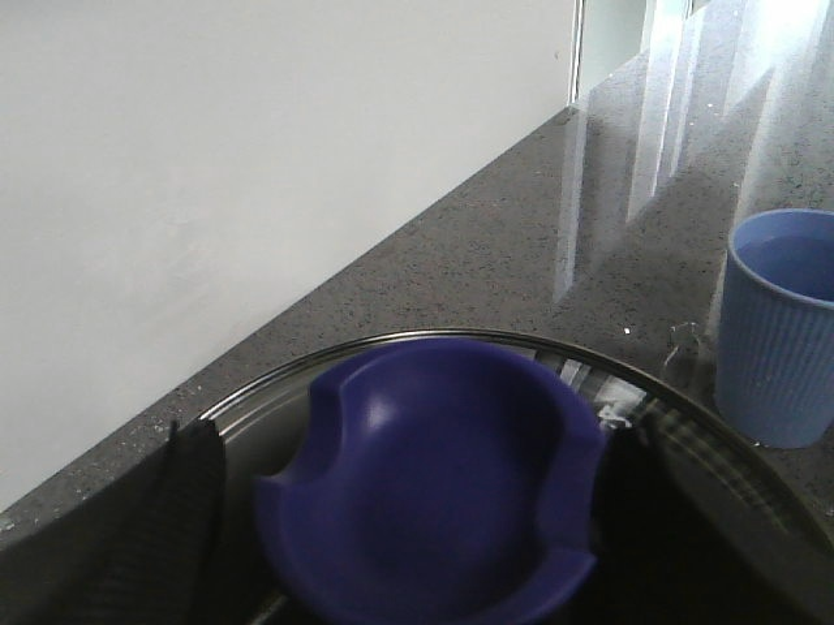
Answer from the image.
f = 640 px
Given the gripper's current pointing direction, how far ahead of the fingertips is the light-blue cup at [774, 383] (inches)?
7.1
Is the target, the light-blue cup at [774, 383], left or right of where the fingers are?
right
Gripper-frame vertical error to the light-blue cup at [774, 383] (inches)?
3.3 down
